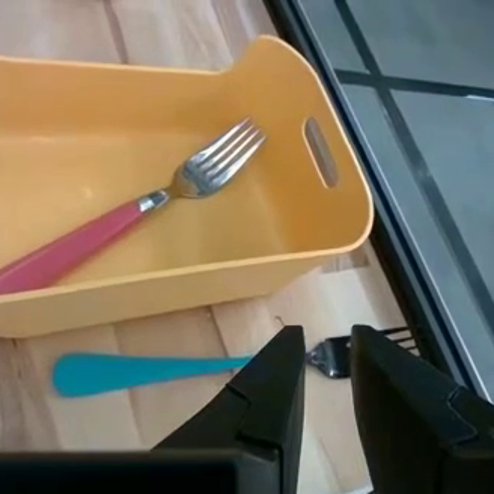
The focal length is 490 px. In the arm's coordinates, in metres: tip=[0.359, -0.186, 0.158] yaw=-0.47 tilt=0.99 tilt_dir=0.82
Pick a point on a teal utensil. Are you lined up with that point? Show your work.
Teal utensil: pixel (88, 374)
Spot straight below the gripper: (185, 474)
Error right in the image ≈ -0.053 m
Error up in the image ≈ 0.039 m
Image right, in the arm's axes = (cos(yaw), sin(yaw)) = (cos(-0.47), sin(-0.47)) = (0.892, -0.453)
Image up, in the arm's axes = (-sin(yaw), cos(yaw)) = (0.453, 0.892)
Move = error right · image right + error up · image up = -0.053 · (0.892, -0.453) + 0.039 · (0.453, 0.892) = (-0.030, 0.059) m
Target = tip + move = (0.359, -0.186) + (-0.030, 0.059) = (0.329, -0.127) m
Length of the move = √((-0.030)² + 0.059²) = 0.066 m
Lined up (within 0.02 m)? 0.066 ≥ 0.02, so no
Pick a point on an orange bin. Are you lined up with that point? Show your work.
Orange bin: pixel (41, 140)
Spot straight below the gripper: (185, 474)
Error right in the image ≈ -0.105 m
Error up in the image ≈ 0.164 m
Image right, in the arm's axes = (cos(yaw), sin(yaw)) = (cos(-0.47), sin(-0.47)) = (0.892, -0.453)
Image up, in the arm's axes = (-sin(yaw), cos(yaw)) = (0.453, 0.892)
Move = error right · image right + error up · image up = -0.105 · (0.892, -0.453) + 0.164 · (0.453, 0.892) = (-0.019, 0.194) m
Target = tip + move = (0.359, -0.186) + (-0.019, 0.194) = (0.340, 0.008) m
Length of the move = √((-0.019)² + 0.194²) = 0.195 m
Lined up (within 0.02 m)? 0.195 ≥ 0.02, so no
